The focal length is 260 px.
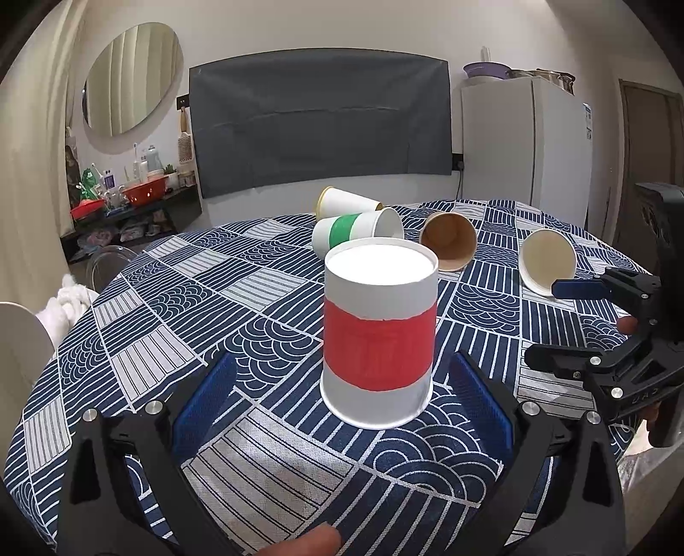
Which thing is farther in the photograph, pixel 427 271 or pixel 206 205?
pixel 206 205

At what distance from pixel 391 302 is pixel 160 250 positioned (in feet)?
1.644

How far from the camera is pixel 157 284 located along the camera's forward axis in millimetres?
301

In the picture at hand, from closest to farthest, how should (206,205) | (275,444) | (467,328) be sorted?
(275,444)
(467,328)
(206,205)

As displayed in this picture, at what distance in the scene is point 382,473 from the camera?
10.7 cm

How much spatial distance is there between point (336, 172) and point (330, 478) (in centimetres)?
109.1

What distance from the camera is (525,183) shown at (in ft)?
2.532

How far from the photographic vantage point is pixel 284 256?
1.156 feet

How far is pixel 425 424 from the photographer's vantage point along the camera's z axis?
13.2 centimetres

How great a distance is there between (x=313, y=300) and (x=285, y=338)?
0.058 meters

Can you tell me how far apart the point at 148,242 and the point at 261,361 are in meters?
0.859

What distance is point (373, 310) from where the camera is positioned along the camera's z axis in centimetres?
10.3

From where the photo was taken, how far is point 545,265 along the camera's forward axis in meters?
0.237

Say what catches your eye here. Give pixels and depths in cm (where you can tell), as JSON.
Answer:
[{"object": "fridge", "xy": [522, 141], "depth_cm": 71.7}, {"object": "red band", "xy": [378, 338]}, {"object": "cluttered shelf", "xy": [128, 201]}]

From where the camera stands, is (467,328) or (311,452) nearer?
(311,452)

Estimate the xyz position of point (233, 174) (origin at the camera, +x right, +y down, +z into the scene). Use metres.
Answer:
(-0.445, -0.433, 0.967)

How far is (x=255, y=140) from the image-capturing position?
3.016ft

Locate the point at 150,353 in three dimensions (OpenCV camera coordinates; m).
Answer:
(-0.170, 0.067, 0.184)
